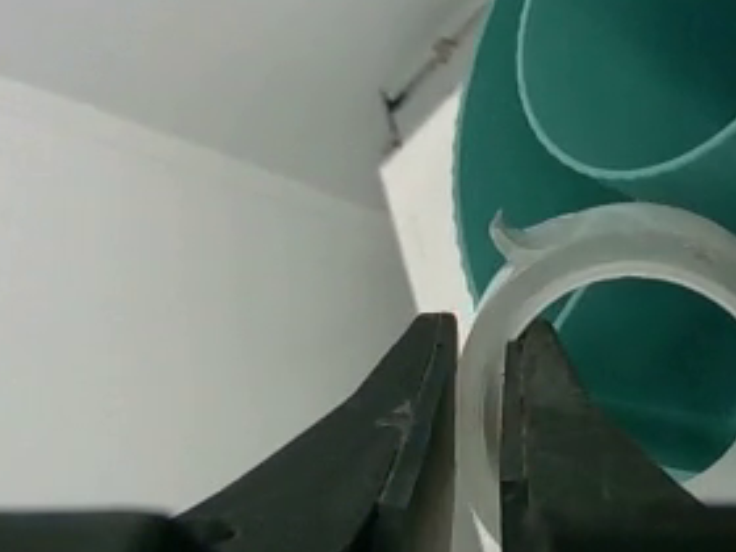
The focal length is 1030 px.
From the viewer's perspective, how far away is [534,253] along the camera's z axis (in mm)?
145

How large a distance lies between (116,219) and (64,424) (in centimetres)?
10.3

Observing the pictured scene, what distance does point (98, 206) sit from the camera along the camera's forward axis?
0.442 meters

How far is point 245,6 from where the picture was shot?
17.18 inches

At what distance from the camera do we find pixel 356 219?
0.537 metres

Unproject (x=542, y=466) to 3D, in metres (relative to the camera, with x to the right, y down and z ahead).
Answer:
(0.015, 0.017, 0.090)

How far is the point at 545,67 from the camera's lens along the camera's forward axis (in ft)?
0.572

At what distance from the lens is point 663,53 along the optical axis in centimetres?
18.8

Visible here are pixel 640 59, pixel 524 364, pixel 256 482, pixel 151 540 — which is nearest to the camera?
pixel 151 540

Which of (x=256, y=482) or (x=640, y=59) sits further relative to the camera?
(x=640, y=59)

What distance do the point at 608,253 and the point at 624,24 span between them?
6.1 centimetres

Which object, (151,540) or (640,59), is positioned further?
(640,59)

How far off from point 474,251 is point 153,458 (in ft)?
0.686

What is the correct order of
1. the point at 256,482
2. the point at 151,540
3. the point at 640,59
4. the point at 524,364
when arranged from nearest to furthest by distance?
the point at 151,540
the point at 256,482
the point at 524,364
the point at 640,59

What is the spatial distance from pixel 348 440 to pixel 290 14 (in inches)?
14.38

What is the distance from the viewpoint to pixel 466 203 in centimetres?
21.7

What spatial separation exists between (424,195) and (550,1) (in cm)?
21.8

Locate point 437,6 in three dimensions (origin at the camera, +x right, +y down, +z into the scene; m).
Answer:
(0.031, -0.118, 0.446)

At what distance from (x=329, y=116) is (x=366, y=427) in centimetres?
39.9

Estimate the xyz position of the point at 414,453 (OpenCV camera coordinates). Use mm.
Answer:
(4, 16, 96)

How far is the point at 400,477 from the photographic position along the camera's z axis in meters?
0.091

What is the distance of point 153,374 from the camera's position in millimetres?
408
